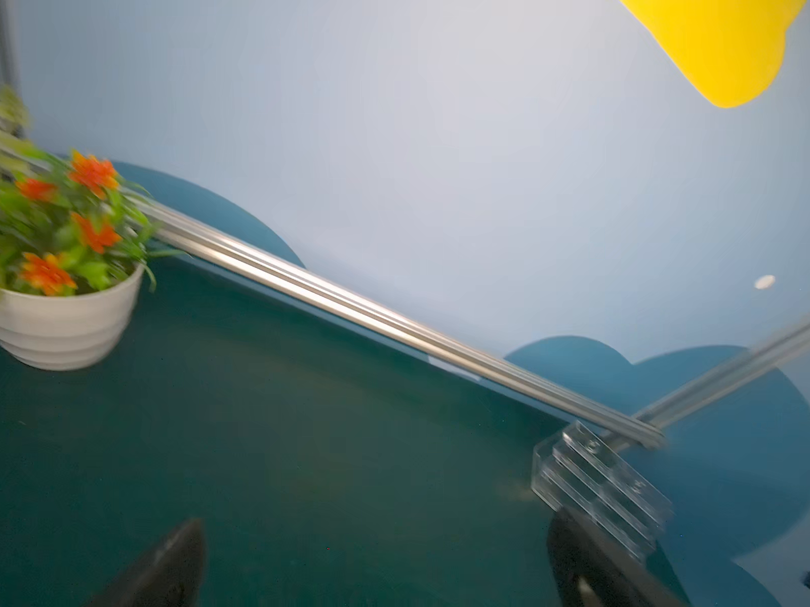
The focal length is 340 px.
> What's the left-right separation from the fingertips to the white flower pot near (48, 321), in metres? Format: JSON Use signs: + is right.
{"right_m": -0.256}
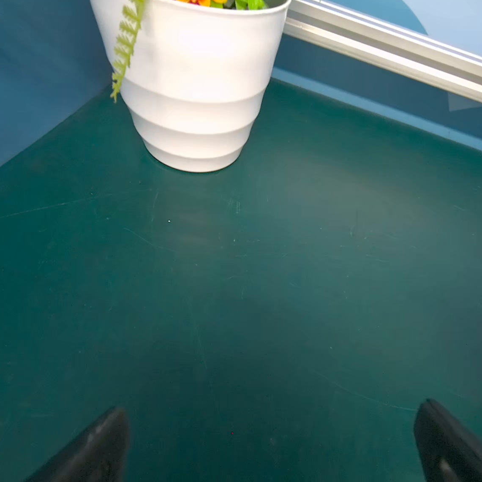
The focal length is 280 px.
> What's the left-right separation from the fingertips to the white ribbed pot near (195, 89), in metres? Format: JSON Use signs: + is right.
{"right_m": -0.046}
